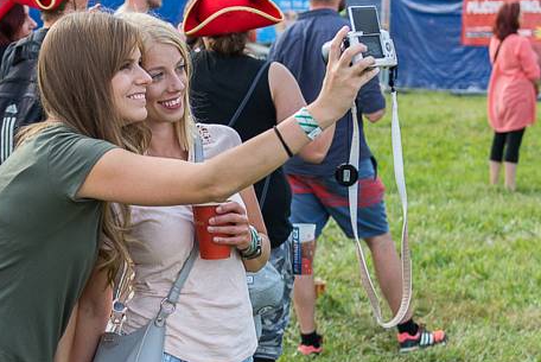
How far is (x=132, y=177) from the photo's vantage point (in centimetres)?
209

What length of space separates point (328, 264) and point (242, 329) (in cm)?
419

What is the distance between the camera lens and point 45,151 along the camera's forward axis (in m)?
2.14

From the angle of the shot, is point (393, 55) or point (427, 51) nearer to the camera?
point (393, 55)

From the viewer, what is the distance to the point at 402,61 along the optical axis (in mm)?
18325

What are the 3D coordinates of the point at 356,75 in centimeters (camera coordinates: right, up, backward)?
(18, 22, -210)

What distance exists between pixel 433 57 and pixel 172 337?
16243mm

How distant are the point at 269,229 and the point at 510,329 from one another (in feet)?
8.38

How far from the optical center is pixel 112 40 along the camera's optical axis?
2.28 metres

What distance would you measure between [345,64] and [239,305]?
778 millimetres

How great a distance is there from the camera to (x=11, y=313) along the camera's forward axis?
7.03 feet

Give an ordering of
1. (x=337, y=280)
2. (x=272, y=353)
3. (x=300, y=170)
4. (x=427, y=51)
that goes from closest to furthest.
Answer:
(x=272, y=353)
(x=300, y=170)
(x=337, y=280)
(x=427, y=51)

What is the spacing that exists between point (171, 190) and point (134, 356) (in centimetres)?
52

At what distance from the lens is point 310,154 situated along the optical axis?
379cm

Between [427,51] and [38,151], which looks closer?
[38,151]

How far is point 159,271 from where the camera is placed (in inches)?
98.3

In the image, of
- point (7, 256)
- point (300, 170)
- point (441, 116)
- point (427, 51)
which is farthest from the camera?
point (427, 51)

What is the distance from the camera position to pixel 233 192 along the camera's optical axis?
2132mm

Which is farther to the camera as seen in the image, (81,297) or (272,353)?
(272,353)

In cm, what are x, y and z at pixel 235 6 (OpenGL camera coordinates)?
(-12, 60, -348)

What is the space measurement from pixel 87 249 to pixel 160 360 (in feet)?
1.25

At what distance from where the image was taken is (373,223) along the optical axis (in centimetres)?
509

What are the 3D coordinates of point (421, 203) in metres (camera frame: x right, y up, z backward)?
(1.30, -0.19, -8.67)
